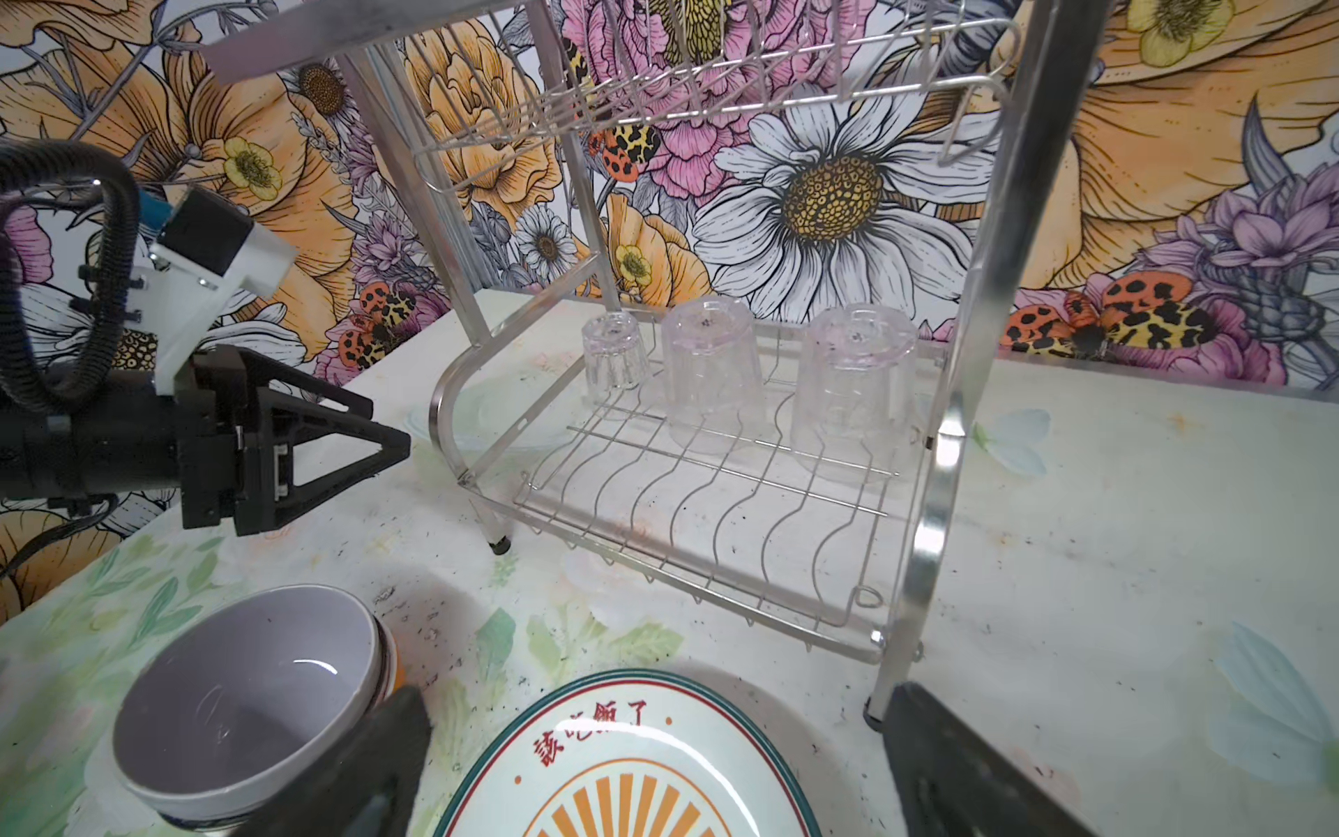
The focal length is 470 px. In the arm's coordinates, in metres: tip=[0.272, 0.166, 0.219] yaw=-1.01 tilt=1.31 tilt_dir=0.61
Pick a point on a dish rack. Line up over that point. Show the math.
Dish rack: at (806, 553)
Spot straight below the gripper: below the picture
Gap right in the picture ≈ 0.080 m
Gap up in the picture ≈ 0.176 m
Picture right, in the arm's axes = (cos(yaw), sin(yaw)) = (cos(-1.01), sin(-1.01)) = (0.532, -0.847)
Picture up, in the arm's axes = (-sin(yaw), cos(yaw)) = (0.847, 0.532)
Move = gap right × picture right + gap up × picture up = 0.080 × (0.532, -0.847) + 0.176 × (0.847, 0.532) = (0.192, 0.026) m
Target = tip + move = (0.272, 0.166) + (0.192, 0.026) = (0.464, 0.192) m
Distance to move = √(0.192² + 0.026²) = 0.194 m
Already lined up (within 0.02 m)? 0.194 ≥ 0.02, so no
